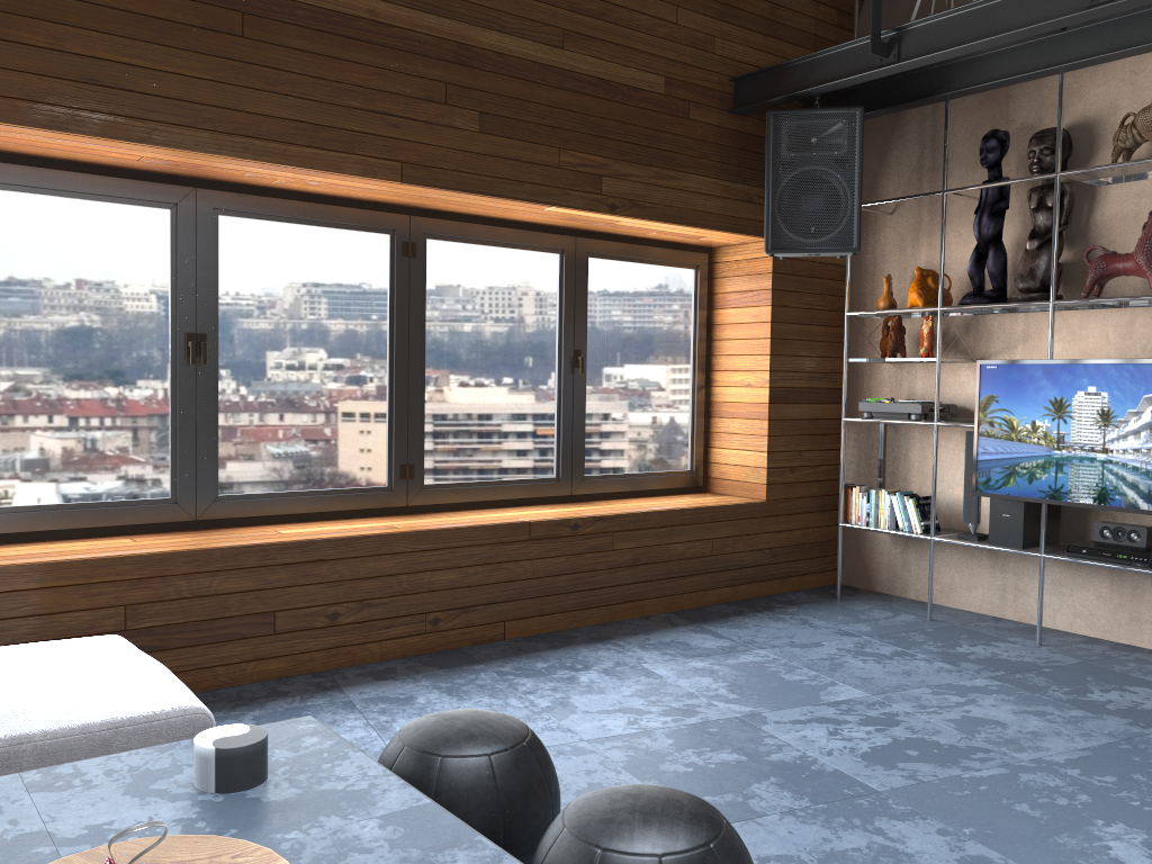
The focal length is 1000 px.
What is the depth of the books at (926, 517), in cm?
514.4
